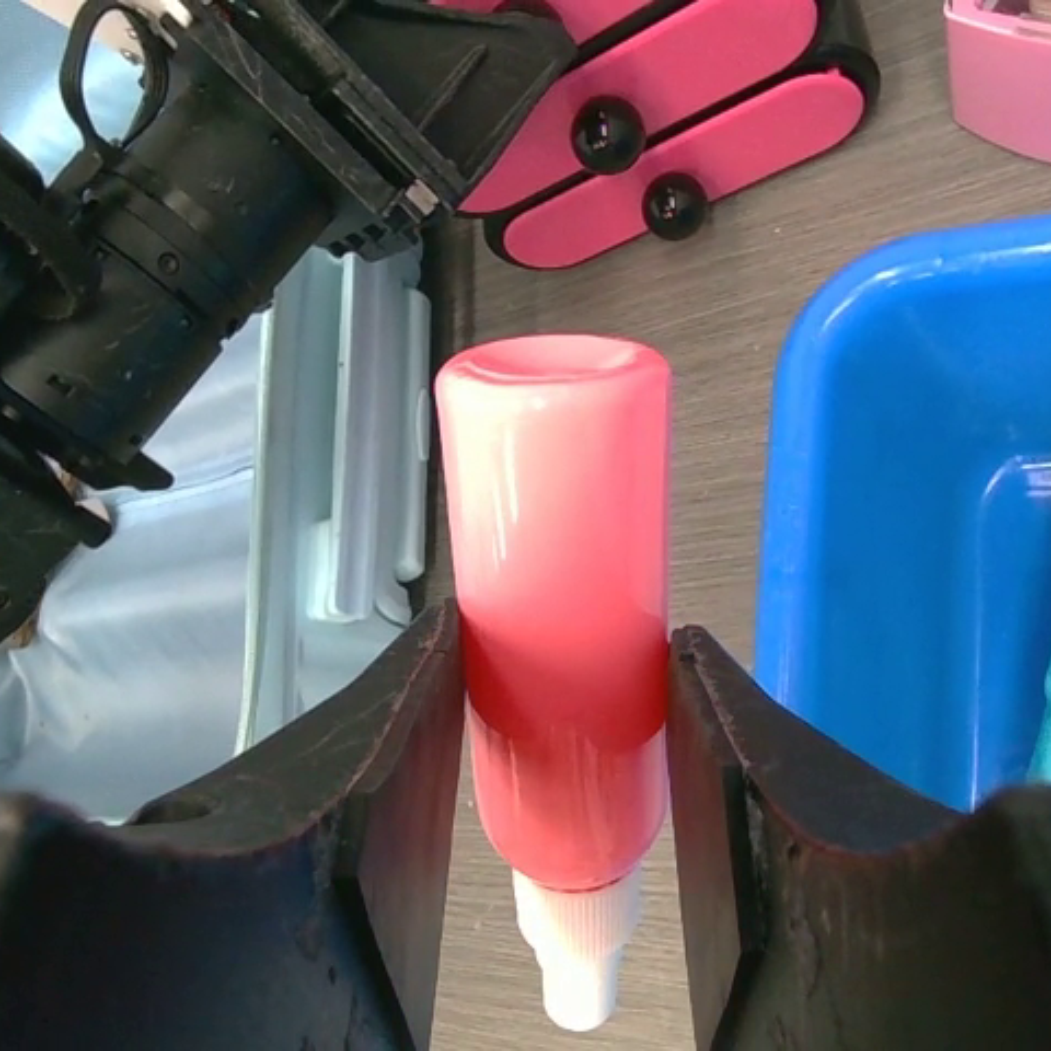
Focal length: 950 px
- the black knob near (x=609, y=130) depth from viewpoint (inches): 14.9
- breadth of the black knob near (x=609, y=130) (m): 0.029
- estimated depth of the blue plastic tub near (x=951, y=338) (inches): 11.4
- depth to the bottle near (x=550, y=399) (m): 0.116
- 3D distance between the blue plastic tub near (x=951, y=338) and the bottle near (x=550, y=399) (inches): 8.4
